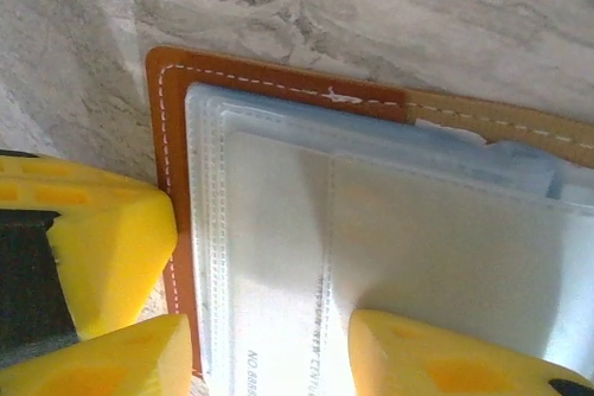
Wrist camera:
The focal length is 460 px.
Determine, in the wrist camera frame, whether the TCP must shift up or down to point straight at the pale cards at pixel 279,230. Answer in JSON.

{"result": "up"}

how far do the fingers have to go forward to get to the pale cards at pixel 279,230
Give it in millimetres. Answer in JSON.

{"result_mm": 10}

